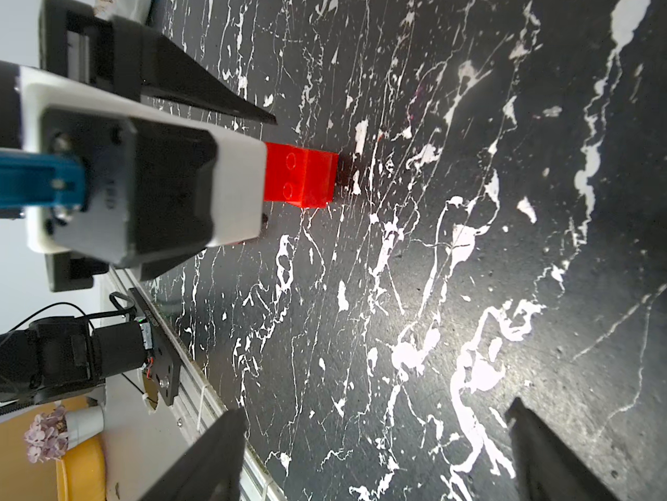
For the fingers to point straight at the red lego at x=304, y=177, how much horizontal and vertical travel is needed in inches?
left by 1.8 in, up by 0.9 in
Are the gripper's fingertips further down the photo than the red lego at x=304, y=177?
yes
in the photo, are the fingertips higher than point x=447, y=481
yes
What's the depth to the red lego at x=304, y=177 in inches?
8.0 in
